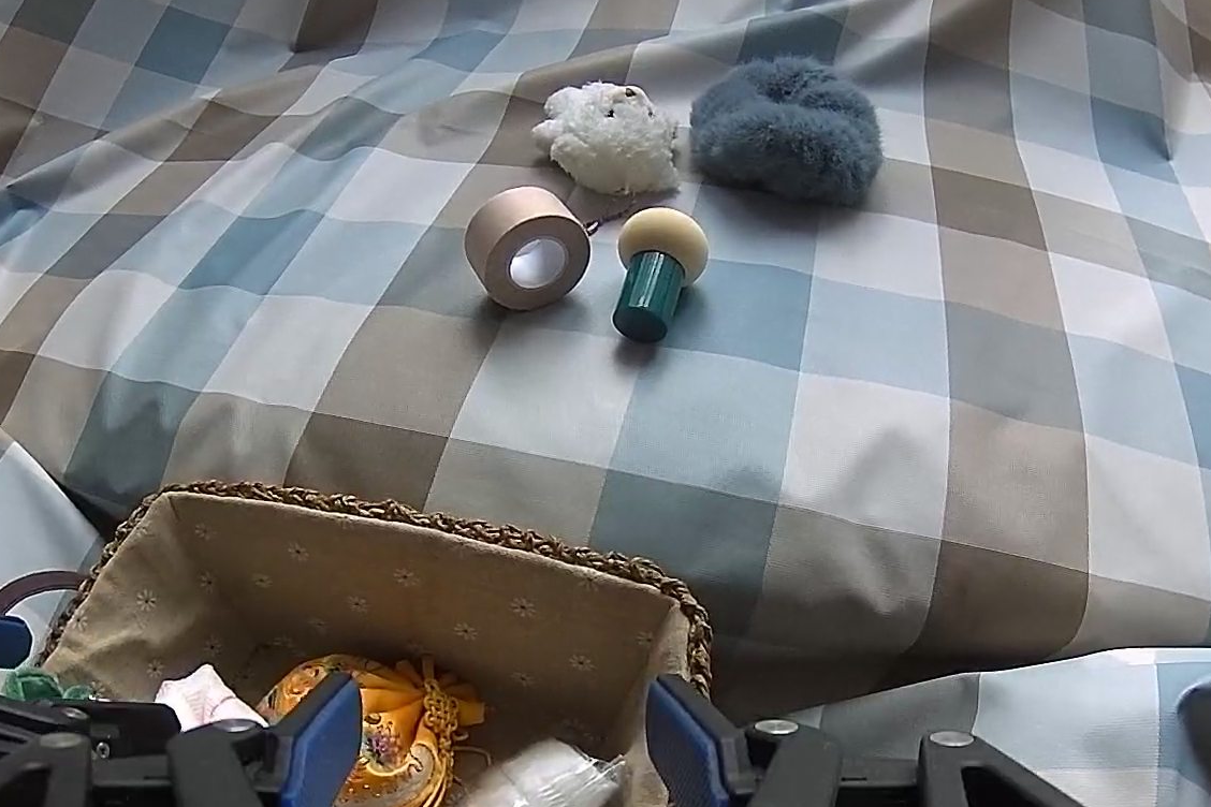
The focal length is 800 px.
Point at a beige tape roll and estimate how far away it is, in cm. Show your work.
Location: (526, 245)
Edges: (478, 276), (576, 218)
Size in pixels = sqrt((576 - 478)^2 + (276 - 218)^2) = 114 px
Actual size: about 4.6 cm
Depth = focal length * actual size / size in pixels = 800 * 4.6 / 114 = 32.3 cm
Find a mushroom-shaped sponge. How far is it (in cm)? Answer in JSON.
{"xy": [662, 245], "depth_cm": 30.7}
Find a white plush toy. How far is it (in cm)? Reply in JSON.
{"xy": [609, 138], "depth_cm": 34.9}
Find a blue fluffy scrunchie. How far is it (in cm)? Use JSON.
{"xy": [783, 123], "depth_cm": 32.5}
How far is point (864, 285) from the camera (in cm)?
32.0
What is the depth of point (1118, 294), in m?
0.298
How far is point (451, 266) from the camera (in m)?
0.361
